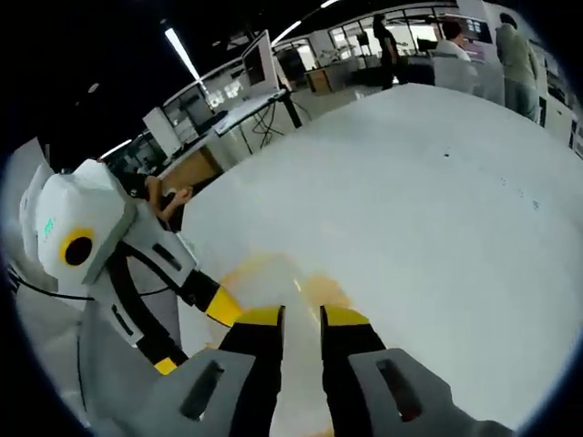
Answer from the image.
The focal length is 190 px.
**Which is closer to where the photo was taken from, the surface at [199, 119] or the container at [272, 273]?
[A] the surface at [199, 119]
[B] the container at [272, 273]**
B

**Quick one: depth of the surface at [431, 240]?
[A] 9.7 cm
[B] 43.1 cm
[C] 4.6 cm
[D] 20.4 cm**
D

**Say which is nearer to the lens: the surface at [300, 378] or the surface at [352, 97].
[A] the surface at [352, 97]
[B] the surface at [300, 378]**
B

